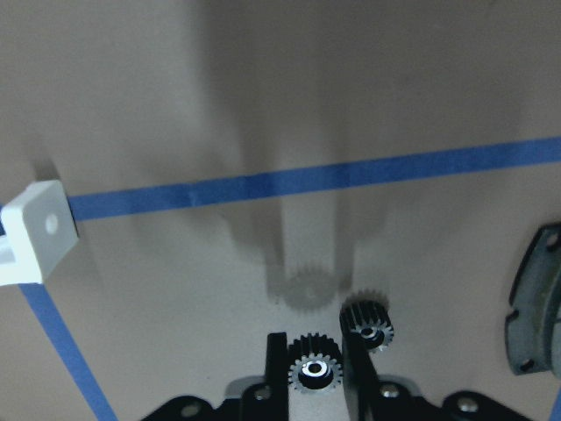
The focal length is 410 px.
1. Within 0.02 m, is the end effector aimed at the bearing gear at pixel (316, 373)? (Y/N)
Y.
